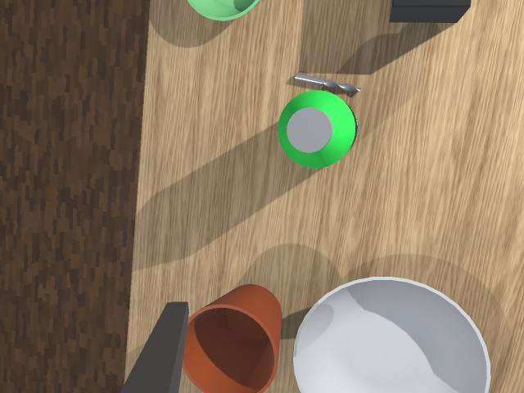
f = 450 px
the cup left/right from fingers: left: 60 mm
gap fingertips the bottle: 197 mm
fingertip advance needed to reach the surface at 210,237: 286 mm
